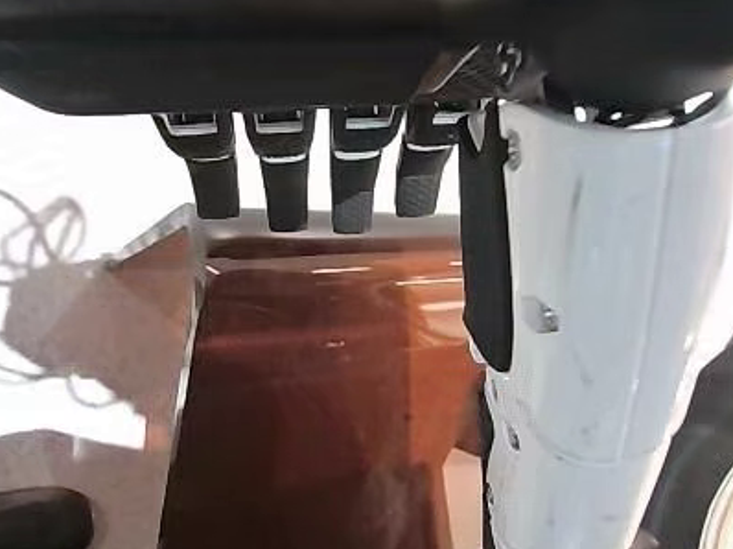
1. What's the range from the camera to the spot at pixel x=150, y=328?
approximately 0.545 m
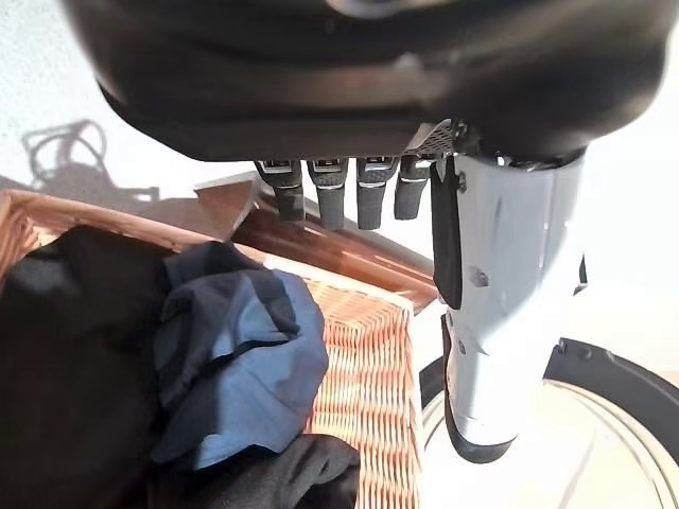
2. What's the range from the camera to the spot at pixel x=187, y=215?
approximately 0.574 m
